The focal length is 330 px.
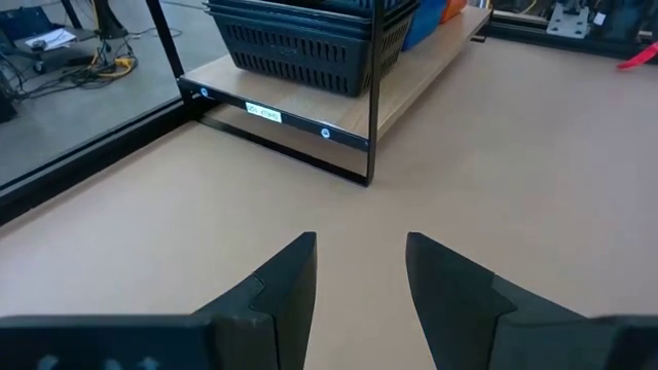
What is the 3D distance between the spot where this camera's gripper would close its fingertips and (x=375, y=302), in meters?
0.10

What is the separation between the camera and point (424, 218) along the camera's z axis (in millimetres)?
242

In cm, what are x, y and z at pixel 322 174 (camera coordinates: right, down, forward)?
(-0.8, -1.2, 27.9)

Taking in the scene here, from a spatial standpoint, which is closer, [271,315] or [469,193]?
[271,315]

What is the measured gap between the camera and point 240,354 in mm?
42

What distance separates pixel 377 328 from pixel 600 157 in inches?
10.60

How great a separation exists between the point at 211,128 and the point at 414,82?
0.671 feet

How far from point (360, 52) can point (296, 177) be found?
0.355ft

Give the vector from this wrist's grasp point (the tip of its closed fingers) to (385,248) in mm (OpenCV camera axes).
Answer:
(25, 21, 112)

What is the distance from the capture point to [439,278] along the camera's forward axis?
0.08 meters

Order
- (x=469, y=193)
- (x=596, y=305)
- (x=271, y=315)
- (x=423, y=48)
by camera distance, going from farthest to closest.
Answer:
(x=423, y=48), (x=469, y=193), (x=596, y=305), (x=271, y=315)

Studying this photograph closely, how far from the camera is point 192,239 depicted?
0.741 feet

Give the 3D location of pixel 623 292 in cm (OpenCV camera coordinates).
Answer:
(17.3, 6.2, 19.6)

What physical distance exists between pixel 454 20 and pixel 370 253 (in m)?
0.41

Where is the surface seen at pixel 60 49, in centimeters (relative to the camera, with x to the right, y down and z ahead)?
(-228.0, -116.2, 276.0)

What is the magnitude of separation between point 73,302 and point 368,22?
25.0cm

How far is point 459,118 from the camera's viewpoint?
1.151ft

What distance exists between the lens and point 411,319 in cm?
18.5

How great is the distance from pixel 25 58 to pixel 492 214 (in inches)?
140.36

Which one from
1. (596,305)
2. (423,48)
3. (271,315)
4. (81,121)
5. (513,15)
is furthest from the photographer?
(81,121)

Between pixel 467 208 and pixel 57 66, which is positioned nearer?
pixel 467 208

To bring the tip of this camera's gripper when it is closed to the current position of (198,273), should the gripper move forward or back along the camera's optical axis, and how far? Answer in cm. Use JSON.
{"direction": "forward", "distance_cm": 9.7}

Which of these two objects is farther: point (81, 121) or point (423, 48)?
point (81, 121)

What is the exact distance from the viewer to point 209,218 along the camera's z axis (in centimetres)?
24.1

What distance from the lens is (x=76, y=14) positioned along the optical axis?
9.360 feet

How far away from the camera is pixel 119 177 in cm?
27.5

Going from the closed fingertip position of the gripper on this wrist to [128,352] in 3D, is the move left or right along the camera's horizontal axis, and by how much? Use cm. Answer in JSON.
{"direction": "left", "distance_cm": 3.2}
